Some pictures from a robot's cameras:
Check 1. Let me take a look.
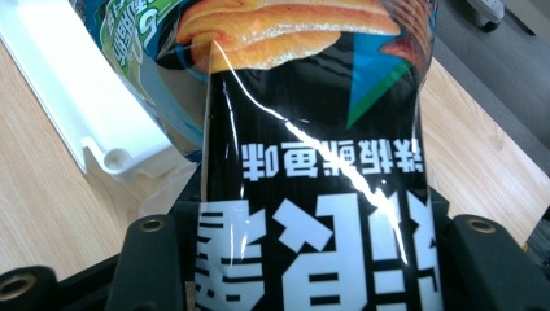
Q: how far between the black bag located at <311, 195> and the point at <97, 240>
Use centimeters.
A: Roughly 24.9 cm in a straight line.
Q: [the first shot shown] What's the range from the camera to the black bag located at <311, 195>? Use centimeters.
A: Approximately 6.2 cm.
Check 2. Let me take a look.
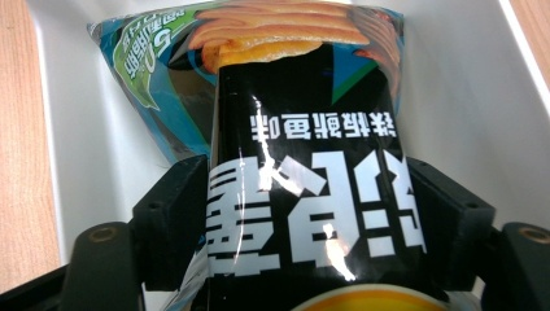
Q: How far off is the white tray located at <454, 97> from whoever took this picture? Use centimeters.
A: It's 14.1 cm away.
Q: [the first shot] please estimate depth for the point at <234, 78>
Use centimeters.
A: Close to 6.6 cm.
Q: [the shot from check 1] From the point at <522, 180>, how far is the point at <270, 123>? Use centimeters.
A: Best guess: 47.3 cm.
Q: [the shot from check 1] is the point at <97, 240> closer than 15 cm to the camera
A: no
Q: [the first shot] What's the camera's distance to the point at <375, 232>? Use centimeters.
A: Depth: 6.2 cm.
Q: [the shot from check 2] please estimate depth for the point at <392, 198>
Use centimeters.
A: It's about 6.4 cm away.
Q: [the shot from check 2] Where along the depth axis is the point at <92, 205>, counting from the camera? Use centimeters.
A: Close to 14.4 cm.
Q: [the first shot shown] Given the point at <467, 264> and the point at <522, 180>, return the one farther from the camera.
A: Probably the point at <522, 180>.
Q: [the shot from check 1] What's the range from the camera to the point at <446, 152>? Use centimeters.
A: I'd estimate 37.2 cm.
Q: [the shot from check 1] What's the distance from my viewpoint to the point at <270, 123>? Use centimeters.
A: 6.4 cm from the camera.
